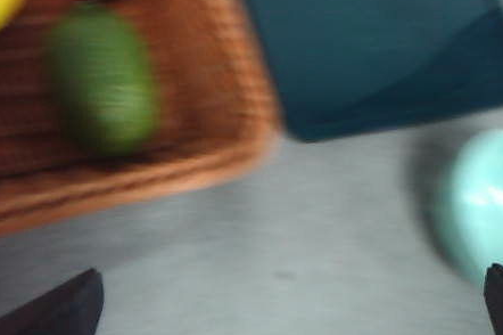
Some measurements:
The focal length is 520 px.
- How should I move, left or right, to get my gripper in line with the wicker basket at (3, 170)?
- Left for the wicker basket at (3, 170).
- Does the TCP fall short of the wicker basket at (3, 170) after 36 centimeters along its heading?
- No
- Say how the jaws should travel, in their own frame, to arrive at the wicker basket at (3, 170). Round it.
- It's 16 centimeters left, 3 centimeters down and 15 centimeters forward in the gripper's frame.
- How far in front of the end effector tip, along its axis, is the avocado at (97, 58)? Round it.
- Approximately 16 centimeters.
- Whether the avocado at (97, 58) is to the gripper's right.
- No
